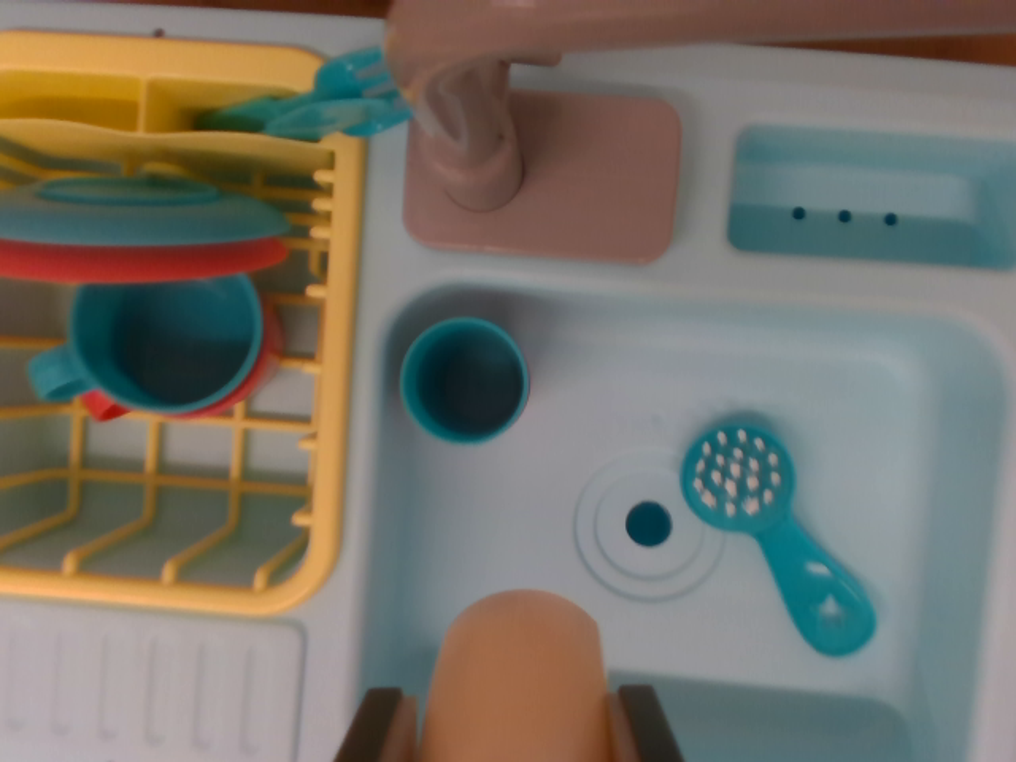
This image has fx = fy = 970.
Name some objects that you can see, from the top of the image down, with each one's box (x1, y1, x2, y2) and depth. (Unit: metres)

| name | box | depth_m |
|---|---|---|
| brown toy faucet | [386, 0, 1016, 211] | 0.169 |
| yellow dish rack | [0, 32, 365, 616] | 0.381 |
| toy sink | [0, 48, 1016, 762] | 0.310 |
| teal toy utensil | [195, 48, 411, 137] | 0.285 |
| teal toy utensil | [264, 98, 413, 141] | 0.289 |
| teal plate | [0, 176, 291, 246] | 0.277 |
| red plate | [0, 238, 287, 284] | 0.266 |
| teal mug | [29, 275, 265, 416] | 0.348 |
| red mug | [81, 302, 284, 422] | 0.336 |
| teal cup | [400, 318, 529, 443] | 0.366 |
| teal toy utensil | [681, 425, 876, 656] | 0.355 |

